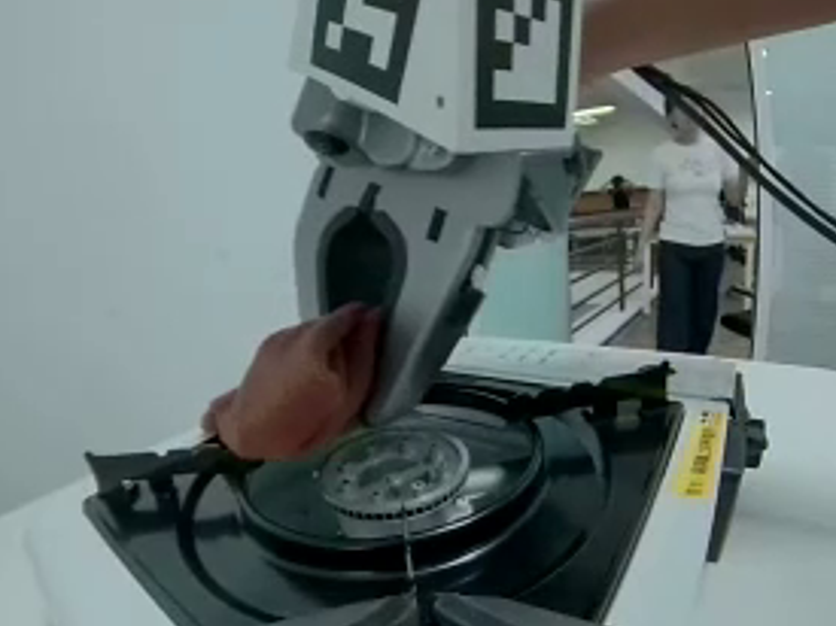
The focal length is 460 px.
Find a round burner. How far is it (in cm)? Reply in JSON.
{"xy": [396, 478], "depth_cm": 18.2}
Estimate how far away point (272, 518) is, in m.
0.156
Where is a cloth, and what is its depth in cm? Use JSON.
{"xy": [296, 393], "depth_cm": 15.9}
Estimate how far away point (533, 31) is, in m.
0.118
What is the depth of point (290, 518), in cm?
15.8
